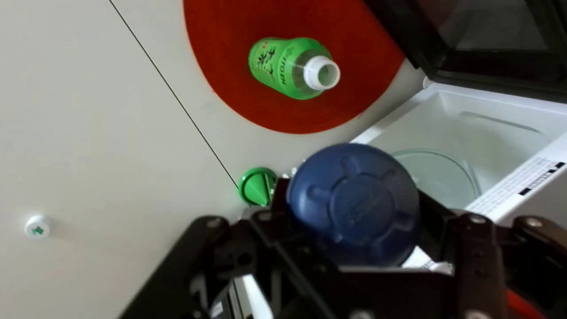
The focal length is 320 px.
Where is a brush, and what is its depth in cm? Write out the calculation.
Position in the image: (354, 201)
Endpoints: (315, 152), (406, 259)
Apparent size = √((406 - 315)² + (259 - 152)²) = 140 px
Real size ≈ 5.6 cm
Distance from the camera = focal length · real size / apparent size = 320 · 5.6 / 140 = 12.8 cm
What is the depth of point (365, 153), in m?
0.137
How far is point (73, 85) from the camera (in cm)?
41.8
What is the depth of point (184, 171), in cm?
49.9
